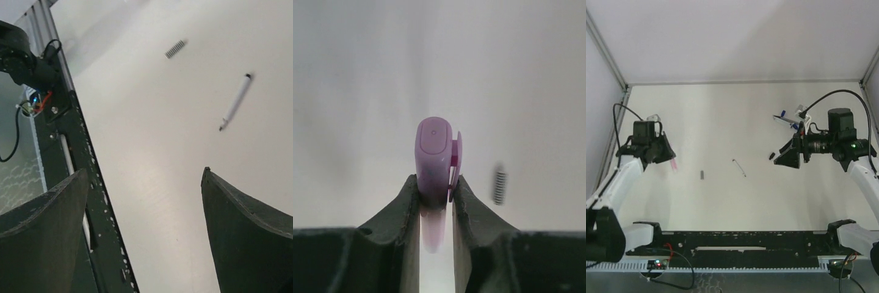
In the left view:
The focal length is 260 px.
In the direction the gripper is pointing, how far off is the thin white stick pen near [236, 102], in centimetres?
19.6
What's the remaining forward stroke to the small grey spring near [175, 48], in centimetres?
32.6
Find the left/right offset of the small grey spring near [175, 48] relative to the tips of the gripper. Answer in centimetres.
5.1 right
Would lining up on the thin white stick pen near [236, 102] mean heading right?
Yes.
